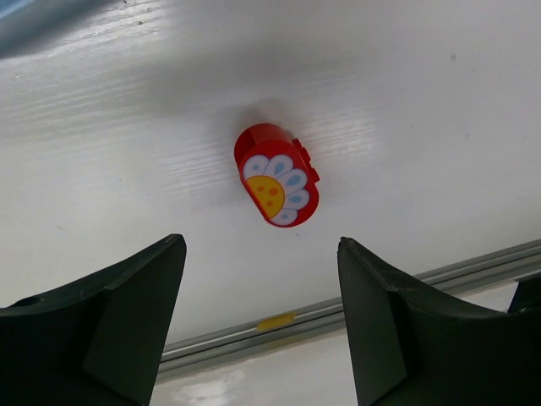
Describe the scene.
A small red toy-like block with a printed flower on its face lies on a pale, scuffed surface. Two dark gripper fingers reach in from the lower corners, and a metal strip with a yellow mark runs diagonally below the block. Part of a bluish-grey object shows in the top left corner.
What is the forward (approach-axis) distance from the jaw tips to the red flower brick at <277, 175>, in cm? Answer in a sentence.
Along the tool axis, the red flower brick at <277, 175> sits beyond the tool tip by 5.6 cm.
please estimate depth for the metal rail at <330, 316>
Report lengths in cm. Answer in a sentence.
The scene depth at the metal rail at <330, 316> is 32.3 cm.
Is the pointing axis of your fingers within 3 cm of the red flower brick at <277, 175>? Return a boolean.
true
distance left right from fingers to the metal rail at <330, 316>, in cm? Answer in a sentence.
Laterally, the metal rail at <330, 316> lies away from the gripper tips by 6.4 cm right.
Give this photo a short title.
Gripper Above a Small Toy Piece
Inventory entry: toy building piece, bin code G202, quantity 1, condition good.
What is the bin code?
The bin code is G202.
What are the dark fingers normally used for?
Gripping and picking up objects
